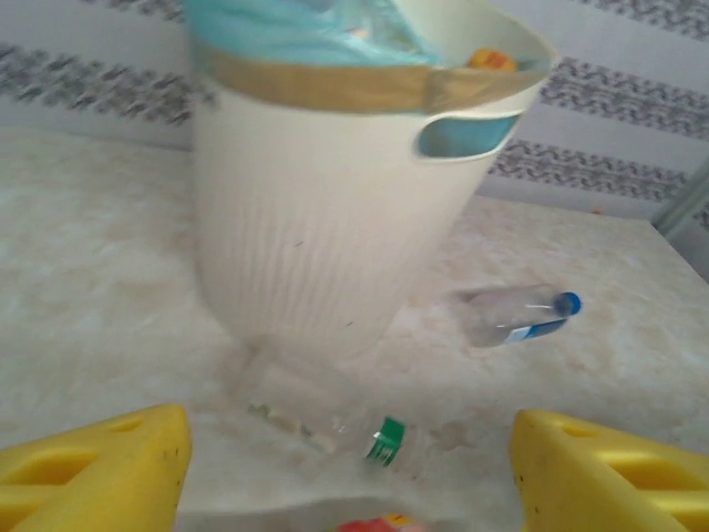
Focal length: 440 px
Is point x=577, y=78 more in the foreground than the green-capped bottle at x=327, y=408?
No
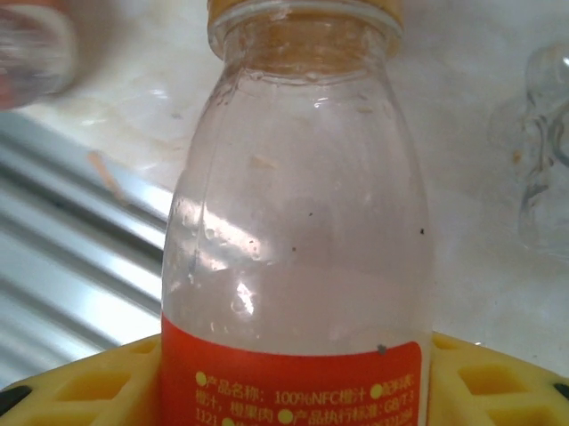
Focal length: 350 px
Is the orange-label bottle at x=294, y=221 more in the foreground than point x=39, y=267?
Yes
